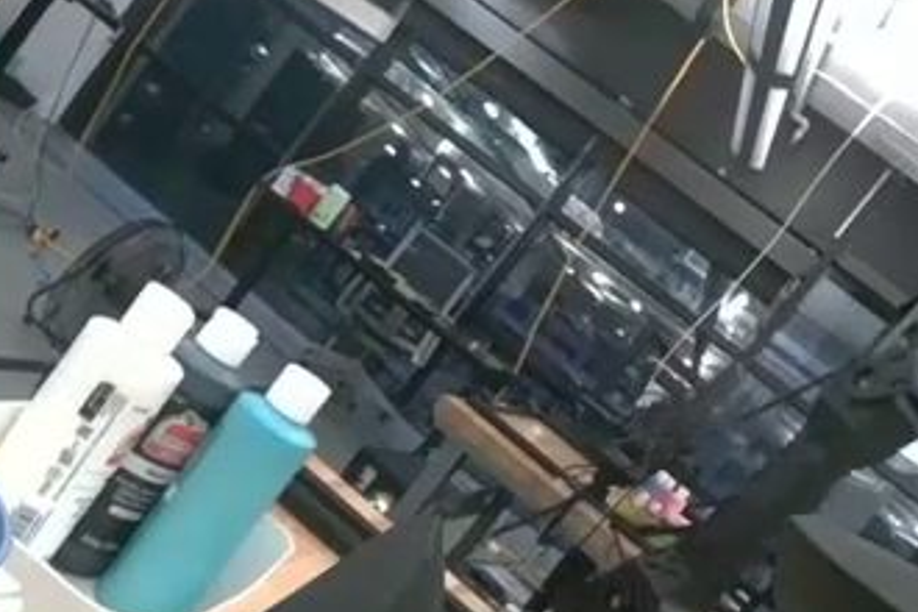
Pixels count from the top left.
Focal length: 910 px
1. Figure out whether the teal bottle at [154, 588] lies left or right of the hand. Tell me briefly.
Left, that's it.
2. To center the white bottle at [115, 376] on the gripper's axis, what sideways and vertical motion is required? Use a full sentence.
It's 208 millimeters left and 74 millimeters down in the gripper's frame.
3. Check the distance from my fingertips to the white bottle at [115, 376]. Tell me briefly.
366 millimeters, roughly.
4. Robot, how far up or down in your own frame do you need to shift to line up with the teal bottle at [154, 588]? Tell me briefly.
A correction of 202 millimeters down.
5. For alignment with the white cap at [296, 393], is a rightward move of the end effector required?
No.
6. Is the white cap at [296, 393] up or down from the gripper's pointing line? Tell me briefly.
It's down in the gripper's frame.
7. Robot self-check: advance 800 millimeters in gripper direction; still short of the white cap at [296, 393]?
No.
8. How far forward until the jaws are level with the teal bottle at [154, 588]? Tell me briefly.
The teal bottle at [154, 588] is 319 millimeters ahead.
